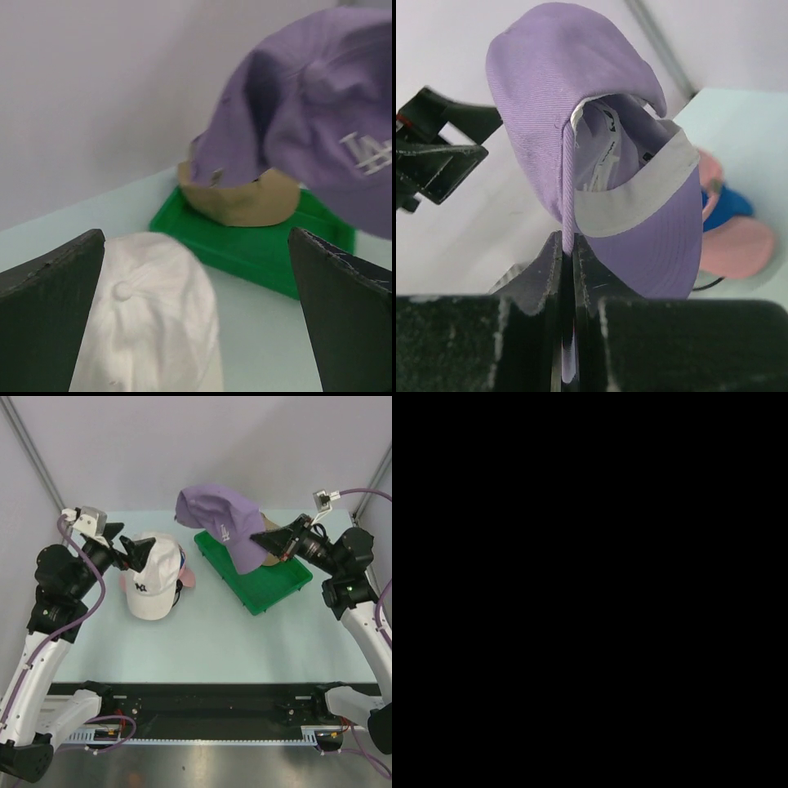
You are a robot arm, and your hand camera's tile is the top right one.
Between pixel <540, 241> and the blue cap seen at <723, 204>, the greater distance from the camera belongs to pixel <540, 241>.
In this image, the depth of pixel <403, 149> is roughly 0.32 m.
The depth offset of pixel <423, 237> relative to pixel <738, 297> is 0.32 m.
A string stretched from the blue cap seen at <723, 204> to pixel <540, 241> would measure 0.62 m.
Of pixel <680, 116> and pixel <575, 59>, the one with the larger depth is pixel <680, 116>.
The z-distance from the camera to pixel <680, 59> is 0.89 m.
